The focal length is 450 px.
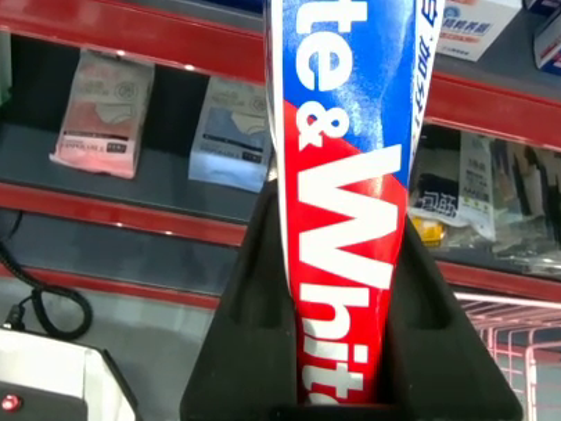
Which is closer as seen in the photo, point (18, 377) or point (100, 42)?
point (100, 42)

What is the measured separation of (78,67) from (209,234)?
0.33 metres

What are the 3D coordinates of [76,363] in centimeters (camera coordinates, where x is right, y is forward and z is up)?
(-38.8, 87.2, -29.1)

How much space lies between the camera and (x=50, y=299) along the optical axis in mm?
1090

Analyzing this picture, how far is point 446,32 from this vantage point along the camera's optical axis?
0.32m

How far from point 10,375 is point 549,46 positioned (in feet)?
3.18

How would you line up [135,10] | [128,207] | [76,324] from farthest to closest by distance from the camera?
[76,324], [128,207], [135,10]

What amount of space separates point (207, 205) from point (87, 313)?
57.2 cm

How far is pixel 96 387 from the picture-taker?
0.86m

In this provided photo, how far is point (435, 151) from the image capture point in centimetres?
72.1

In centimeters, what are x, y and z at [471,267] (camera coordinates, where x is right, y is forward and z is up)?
(32.2, 77.1, -9.8)

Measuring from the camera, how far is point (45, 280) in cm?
104.6

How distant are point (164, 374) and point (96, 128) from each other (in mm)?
663

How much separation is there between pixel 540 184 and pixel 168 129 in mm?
667

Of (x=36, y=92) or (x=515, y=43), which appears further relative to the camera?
(x=36, y=92)

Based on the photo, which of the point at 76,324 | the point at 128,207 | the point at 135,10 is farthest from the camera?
the point at 76,324

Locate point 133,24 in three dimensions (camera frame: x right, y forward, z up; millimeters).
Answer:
(-101, 313, 128)

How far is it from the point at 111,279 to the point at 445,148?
76.5cm

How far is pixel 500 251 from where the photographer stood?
30.75 inches

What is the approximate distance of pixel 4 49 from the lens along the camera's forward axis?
2.265 ft

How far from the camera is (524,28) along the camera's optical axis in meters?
0.38

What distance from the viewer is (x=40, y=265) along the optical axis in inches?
40.50

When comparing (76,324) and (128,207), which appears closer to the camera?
(128,207)
